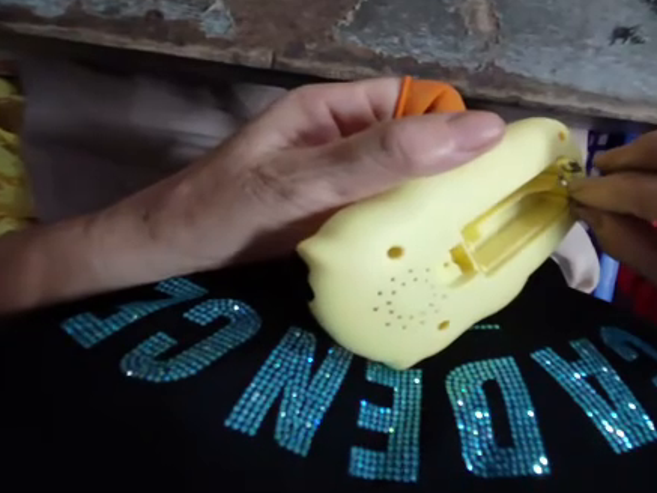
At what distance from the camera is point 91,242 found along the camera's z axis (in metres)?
0.161

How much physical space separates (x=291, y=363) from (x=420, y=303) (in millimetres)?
39

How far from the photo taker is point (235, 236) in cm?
14.2

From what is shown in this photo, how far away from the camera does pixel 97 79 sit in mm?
359

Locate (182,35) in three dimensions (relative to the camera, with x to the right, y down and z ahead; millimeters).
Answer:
(-62, -117, 196)

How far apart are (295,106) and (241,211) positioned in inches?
1.81

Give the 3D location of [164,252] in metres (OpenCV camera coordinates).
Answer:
(-0.046, 0.001, 0.152)

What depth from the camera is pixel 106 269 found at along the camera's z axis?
161mm

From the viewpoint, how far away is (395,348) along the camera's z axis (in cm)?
14.3

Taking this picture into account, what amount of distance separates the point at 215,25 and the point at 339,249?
0.496 feet

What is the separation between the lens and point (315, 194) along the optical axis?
128 millimetres

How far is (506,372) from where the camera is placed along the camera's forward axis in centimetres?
14.7

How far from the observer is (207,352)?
0.140 metres

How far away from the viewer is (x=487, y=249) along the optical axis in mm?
164

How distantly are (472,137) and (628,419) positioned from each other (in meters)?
0.109

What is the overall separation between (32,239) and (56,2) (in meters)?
0.130

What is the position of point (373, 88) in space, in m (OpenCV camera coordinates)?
(0.013, -0.066, 0.144)
